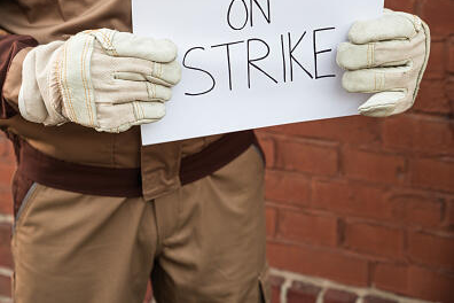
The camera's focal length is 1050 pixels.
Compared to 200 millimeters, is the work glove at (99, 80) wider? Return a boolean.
False
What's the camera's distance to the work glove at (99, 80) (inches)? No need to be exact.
45 inches
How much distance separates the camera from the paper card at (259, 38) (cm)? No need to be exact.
123 centimeters
